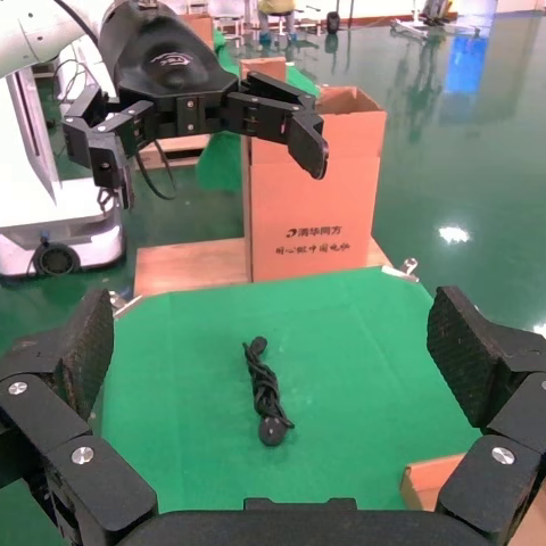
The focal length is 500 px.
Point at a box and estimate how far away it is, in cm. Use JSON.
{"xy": [307, 215], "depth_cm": 161.3}
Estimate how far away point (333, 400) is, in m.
0.729
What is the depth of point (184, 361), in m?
0.811
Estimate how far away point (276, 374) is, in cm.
77.8
